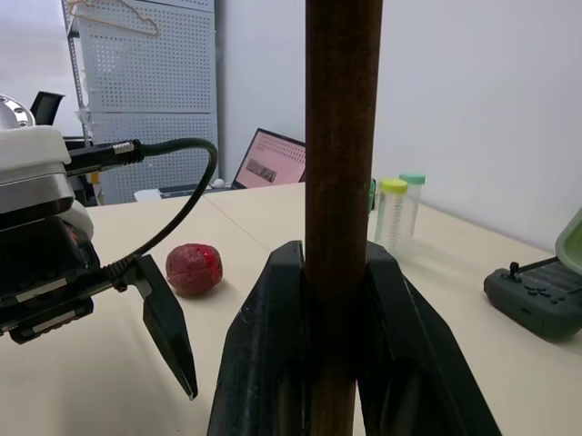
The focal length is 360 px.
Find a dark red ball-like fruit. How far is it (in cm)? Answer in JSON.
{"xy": [193, 263], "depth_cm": 36.0}
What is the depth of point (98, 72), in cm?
124.7
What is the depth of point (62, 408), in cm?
24.4
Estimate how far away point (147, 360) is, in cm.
28.7
